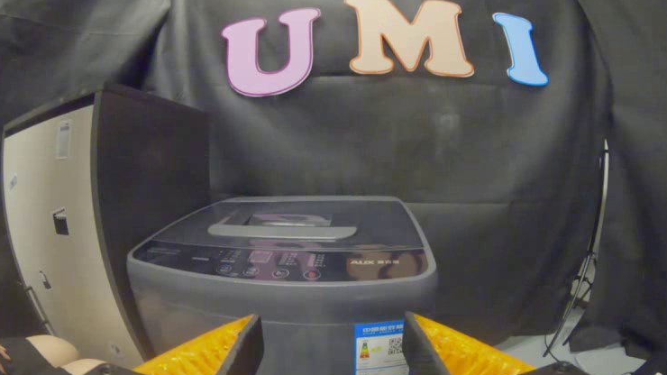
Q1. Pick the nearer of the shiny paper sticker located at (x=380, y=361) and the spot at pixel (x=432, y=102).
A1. the shiny paper sticker located at (x=380, y=361)

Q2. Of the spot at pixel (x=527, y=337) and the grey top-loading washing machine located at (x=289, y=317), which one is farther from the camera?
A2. the spot at pixel (x=527, y=337)

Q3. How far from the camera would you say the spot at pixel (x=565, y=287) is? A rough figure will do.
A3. 84 centimeters

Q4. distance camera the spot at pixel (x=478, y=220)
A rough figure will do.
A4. 78 centimeters

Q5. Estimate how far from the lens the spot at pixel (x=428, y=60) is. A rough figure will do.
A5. 73 centimeters

